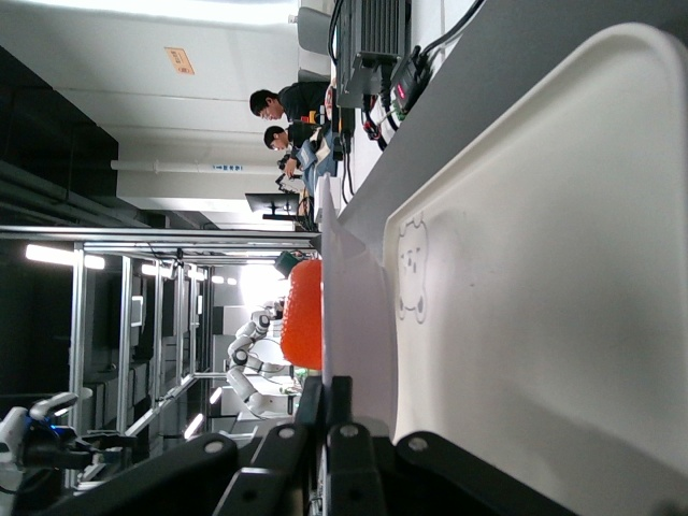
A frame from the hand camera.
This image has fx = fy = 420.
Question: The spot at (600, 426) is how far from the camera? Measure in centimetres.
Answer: 14.9 centimetres

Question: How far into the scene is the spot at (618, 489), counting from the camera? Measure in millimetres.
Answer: 140 millimetres

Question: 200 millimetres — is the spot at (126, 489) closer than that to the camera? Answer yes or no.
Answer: Yes

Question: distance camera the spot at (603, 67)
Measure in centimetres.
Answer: 14.9 centimetres

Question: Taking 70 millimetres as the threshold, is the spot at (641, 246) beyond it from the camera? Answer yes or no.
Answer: Yes

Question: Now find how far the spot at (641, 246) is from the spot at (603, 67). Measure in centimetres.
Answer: 6.7 centimetres

